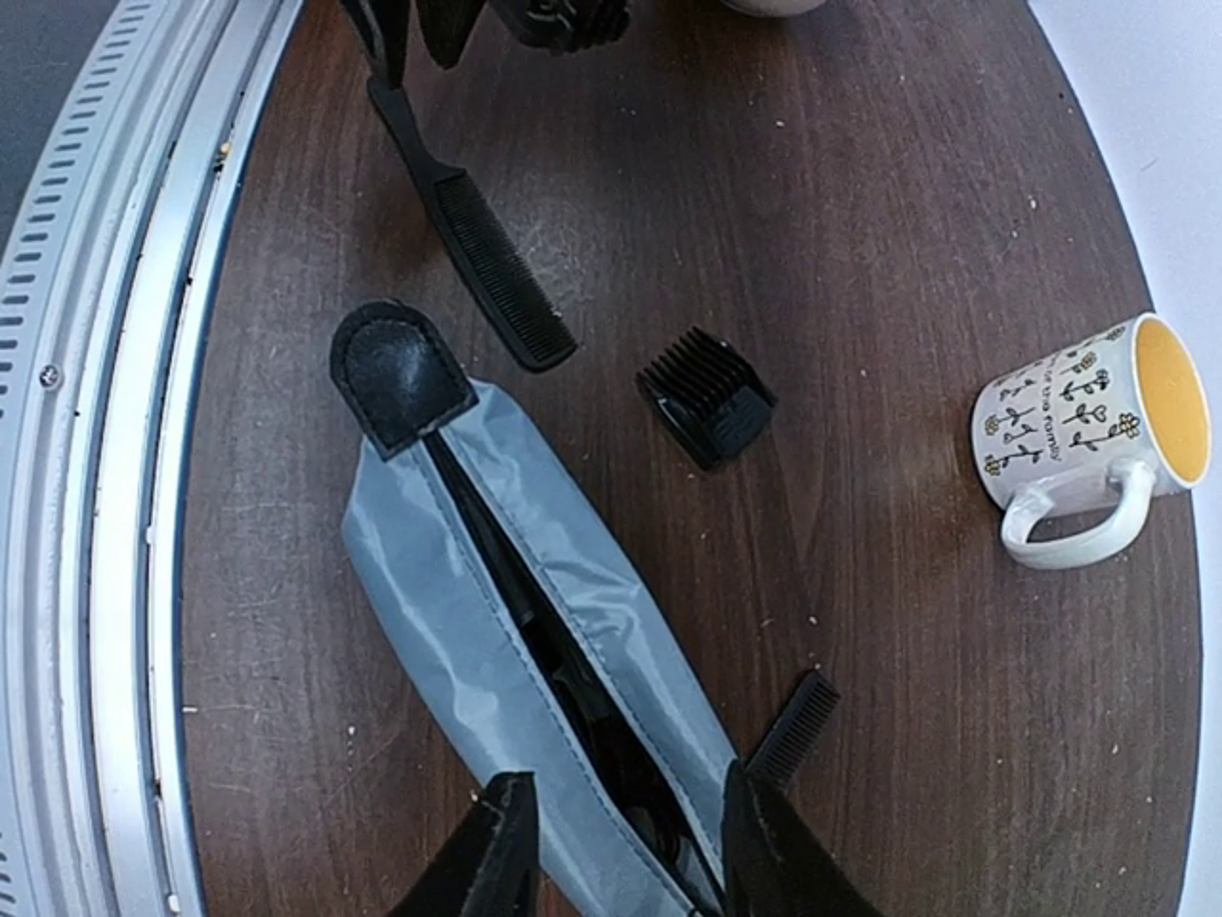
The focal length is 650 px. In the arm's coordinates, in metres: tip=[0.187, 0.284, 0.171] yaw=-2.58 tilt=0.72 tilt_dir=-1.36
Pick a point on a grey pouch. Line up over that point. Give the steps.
Grey pouch: pixel (527, 631)
Spot straight below the gripper: (548, 728)
Offset right in the picture ~ -0.005 m
Offset up in the picture ~ 0.027 m
Picture right, in the arm's axes = (cos(yaw), sin(yaw)) = (cos(-2.58), sin(-2.58)) = (-0.846, -0.533)
Picture up, in the arm's axes = (-sin(yaw), cos(yaw)) = (0.533, -0.846)
Move = offset right * picture right + offset up * picture up = -0.005 * (-0.846, -0.533) + 0.027 * (0.533, -0.846) = (0.019, -0.020) m
New position = tip + move = (0.187, 0.284) + (0.019, -0.020) = (0.206, 0.264) m
Length of the move = sqrt(0.019**2 + (-0.020)**2) = 0.028 m
Lined up before moving (within 0.02 m)? 0.028 >= 0.02, so no
